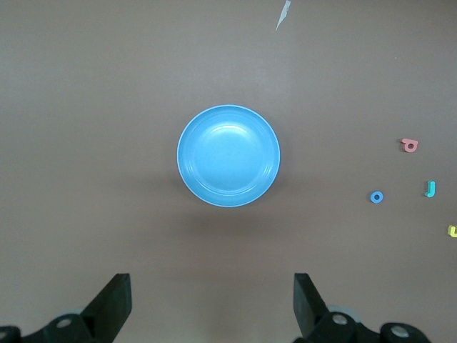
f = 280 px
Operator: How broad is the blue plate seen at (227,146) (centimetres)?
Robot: 19.6
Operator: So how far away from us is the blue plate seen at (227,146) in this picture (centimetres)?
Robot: 54.3
